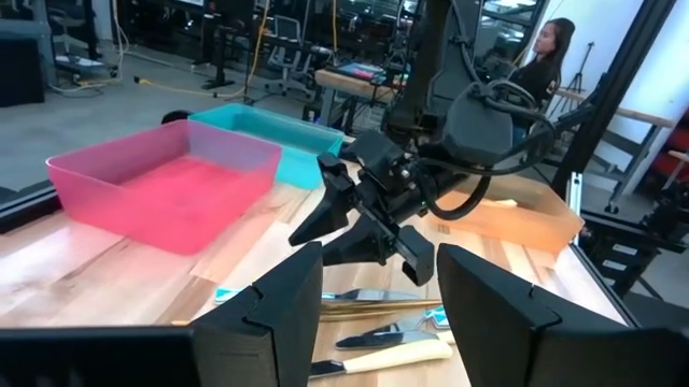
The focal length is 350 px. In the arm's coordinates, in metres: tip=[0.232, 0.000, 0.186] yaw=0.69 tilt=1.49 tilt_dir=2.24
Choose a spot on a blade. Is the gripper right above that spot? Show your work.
Blade: pixel (381, 340)
Going straight down, the gripper lands: below the picture
Offset right in the picture: about 0.067 m
Offset up in the picture: about 0.151 m
Picture right, in the arm's axes = (cos(yaw), sin(yaw)) = (cos(0.69), sin(0.69)) = (0.771, 0.637)
Picture up, in the arm's axes = (-sin(yaw), cos(yaw)) = (-0.637, 0.771)
Move = offset right * picture right + offset up * picture up = 0.067 * (0.771, 0.637) + 0.151 * (-0.637, 0.771) = (-0.045, 0.159) m
Target = tip + move = (0.232, 0.000) + (-0.045, 0.159) = (0.187, 0.159) m
Length of the move = sqrt((-0.045)^2 + 0.159^2) = 0.165 m
Lined up (within 0.02 m)? 0.165 >= 0.02, so no
